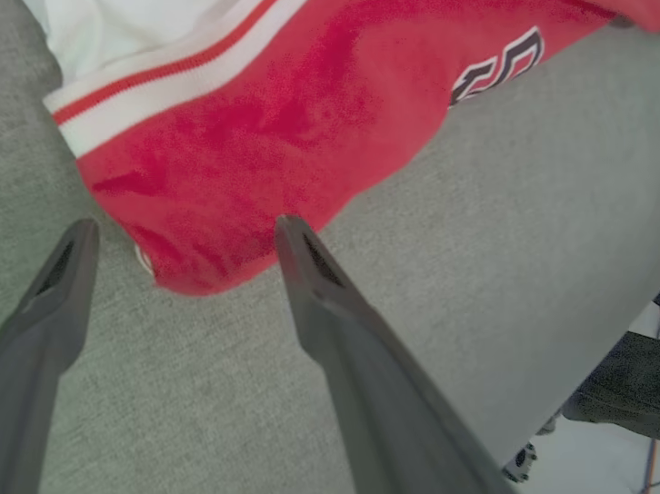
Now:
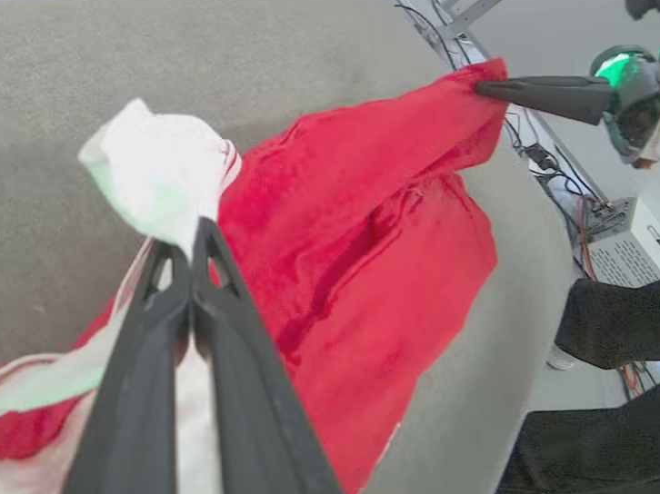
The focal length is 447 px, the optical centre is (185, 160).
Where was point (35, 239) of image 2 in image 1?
out of view
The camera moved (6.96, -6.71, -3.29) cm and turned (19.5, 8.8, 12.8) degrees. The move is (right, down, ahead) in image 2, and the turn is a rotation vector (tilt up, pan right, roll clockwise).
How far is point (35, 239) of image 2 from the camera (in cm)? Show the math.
Same point in image 1: out of view, so can't triangulate
Depth by eye: about 25.5 cm
